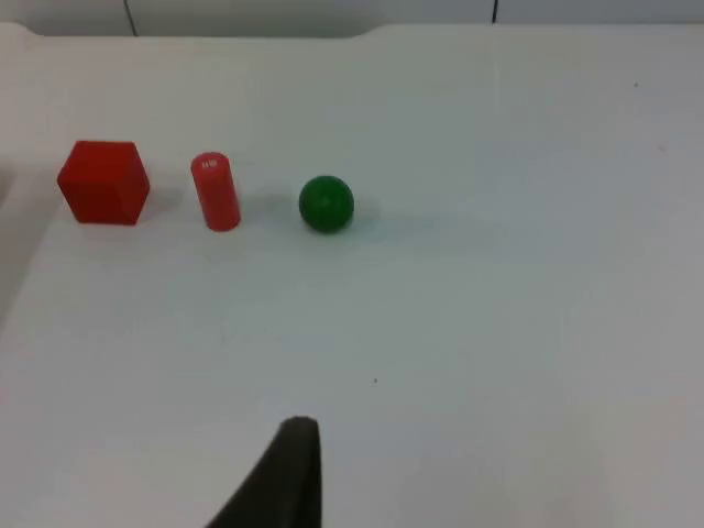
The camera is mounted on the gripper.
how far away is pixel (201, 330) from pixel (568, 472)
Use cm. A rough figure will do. 26 centimetres.
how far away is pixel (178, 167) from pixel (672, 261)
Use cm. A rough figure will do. 41 centimetres.
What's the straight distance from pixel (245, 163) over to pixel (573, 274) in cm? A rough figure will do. 29 centimetres.
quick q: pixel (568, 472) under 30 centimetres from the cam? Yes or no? No.
